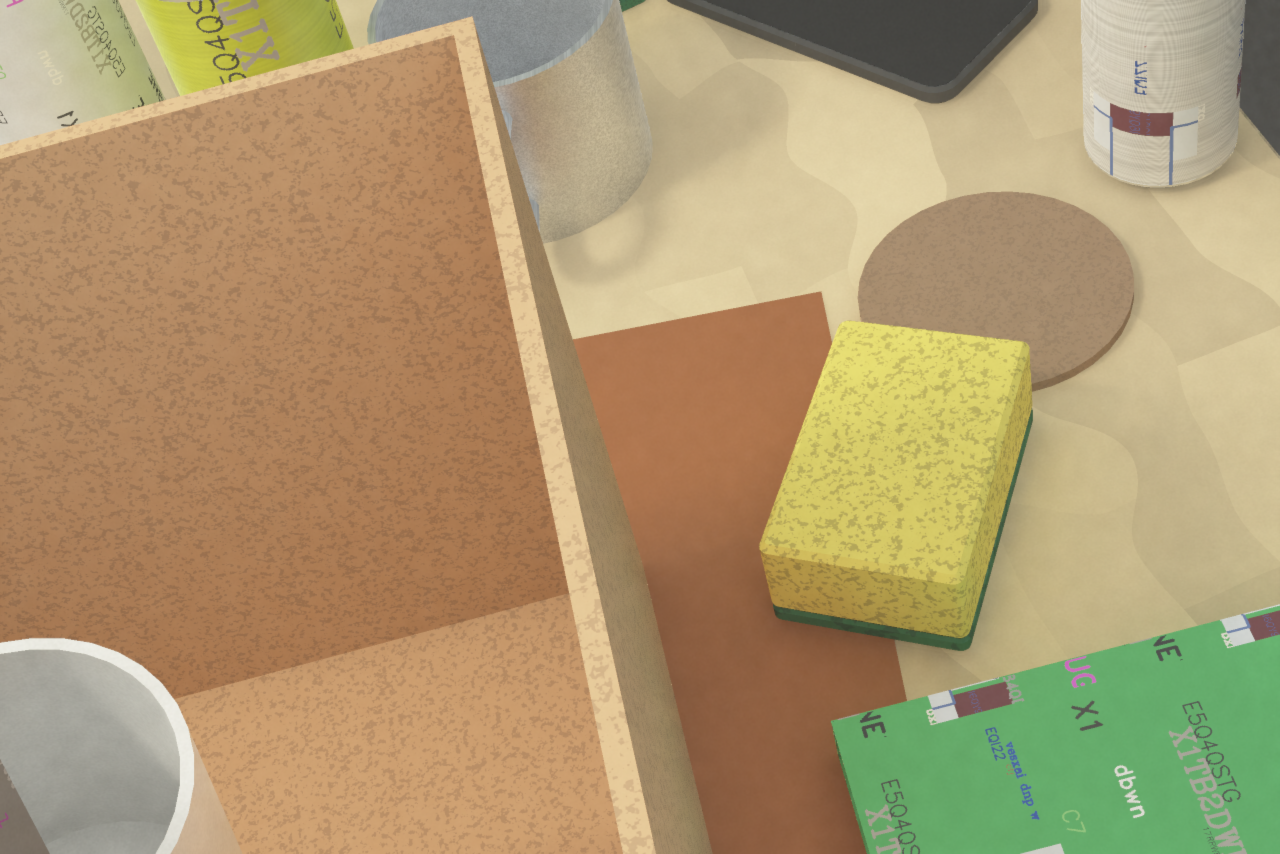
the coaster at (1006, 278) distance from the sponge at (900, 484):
123 millimetres
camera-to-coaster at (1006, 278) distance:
675 millimetres
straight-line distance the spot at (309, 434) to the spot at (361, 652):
101 millimetres
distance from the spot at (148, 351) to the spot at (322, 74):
98 millimetres
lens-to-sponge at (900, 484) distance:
584 millimetres
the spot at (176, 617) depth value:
596 millimetres
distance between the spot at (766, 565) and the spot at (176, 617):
178 millimetres
